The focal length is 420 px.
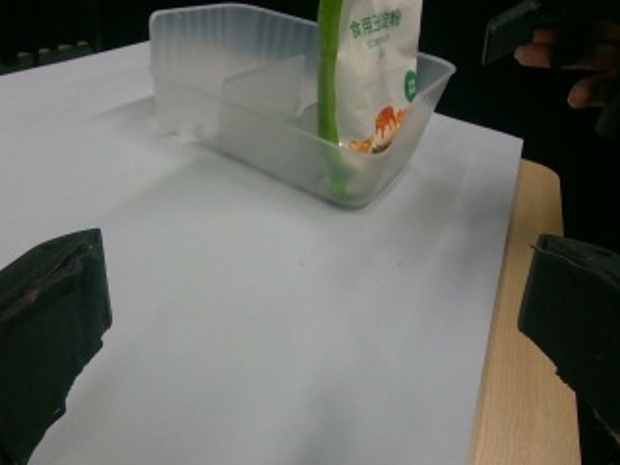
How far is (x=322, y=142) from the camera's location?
0.957ft

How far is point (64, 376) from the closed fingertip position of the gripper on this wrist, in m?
0.065

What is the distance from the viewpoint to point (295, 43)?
0.407m

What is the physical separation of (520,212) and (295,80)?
0.243m

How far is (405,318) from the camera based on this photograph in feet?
0.808

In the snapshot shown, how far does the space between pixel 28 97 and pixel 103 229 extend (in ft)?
0.728

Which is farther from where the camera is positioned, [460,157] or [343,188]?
[460,157]

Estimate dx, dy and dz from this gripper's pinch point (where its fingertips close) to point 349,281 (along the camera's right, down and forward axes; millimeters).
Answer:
(23, 24, 149)

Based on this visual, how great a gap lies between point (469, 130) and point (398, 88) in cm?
21.1

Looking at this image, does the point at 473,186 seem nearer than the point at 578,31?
No

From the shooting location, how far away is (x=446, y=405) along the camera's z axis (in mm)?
206

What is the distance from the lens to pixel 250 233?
27.9 cm

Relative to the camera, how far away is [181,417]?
174 mm

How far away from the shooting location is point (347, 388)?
202 millimetres

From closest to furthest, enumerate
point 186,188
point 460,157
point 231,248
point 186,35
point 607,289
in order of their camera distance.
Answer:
1. point 607,289
2. point 231,248
3. point 186,188
4. point 186,35
5. point 460,157

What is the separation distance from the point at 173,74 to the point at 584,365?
38.5 cm

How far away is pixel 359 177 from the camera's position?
302 millimetres

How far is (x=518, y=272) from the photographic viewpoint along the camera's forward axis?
1.056ft

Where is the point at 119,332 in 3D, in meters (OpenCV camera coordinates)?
(-0.094, 0.049, 0.200)

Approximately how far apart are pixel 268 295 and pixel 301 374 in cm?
5.3

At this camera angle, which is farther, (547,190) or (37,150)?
(547,190)

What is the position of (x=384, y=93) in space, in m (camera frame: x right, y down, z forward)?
(0.055, -0.103, 0.316)

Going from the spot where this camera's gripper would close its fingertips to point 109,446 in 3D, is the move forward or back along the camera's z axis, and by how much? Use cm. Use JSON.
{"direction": "forward", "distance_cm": 4.6}

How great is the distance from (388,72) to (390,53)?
14 millimetres

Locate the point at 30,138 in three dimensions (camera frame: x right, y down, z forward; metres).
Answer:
(-0.227, -0.076, 0.320)

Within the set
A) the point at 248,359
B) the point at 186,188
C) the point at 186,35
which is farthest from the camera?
the point at 186,35

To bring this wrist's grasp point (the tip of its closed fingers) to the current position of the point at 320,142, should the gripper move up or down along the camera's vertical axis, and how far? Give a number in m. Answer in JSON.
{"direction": "up", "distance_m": 0.069}
